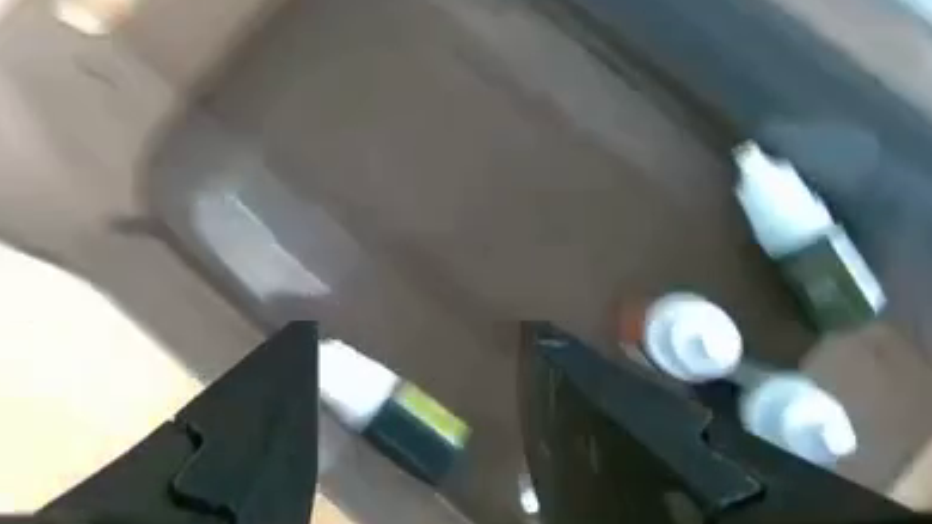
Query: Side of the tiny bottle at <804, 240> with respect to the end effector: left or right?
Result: right
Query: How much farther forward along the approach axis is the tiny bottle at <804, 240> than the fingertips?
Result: about 0.080 metres
